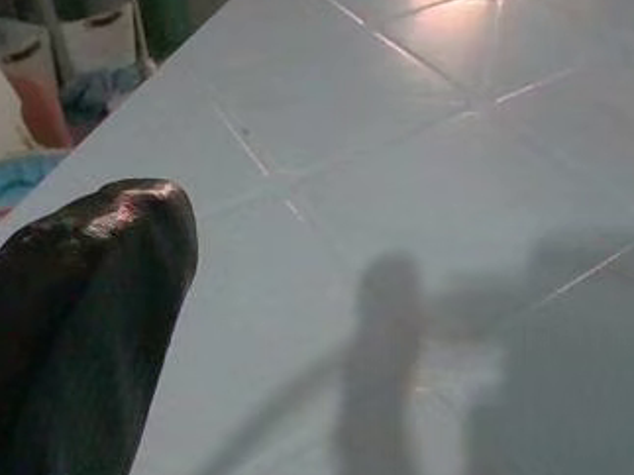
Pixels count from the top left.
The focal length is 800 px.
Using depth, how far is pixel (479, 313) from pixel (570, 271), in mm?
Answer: 38 mm
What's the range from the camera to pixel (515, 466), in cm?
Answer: 20.5 cm
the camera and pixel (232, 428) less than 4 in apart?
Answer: No
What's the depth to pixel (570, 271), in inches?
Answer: 10.4 in
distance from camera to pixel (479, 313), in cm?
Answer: 24.9 cm
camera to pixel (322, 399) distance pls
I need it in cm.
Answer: 22.6 cm
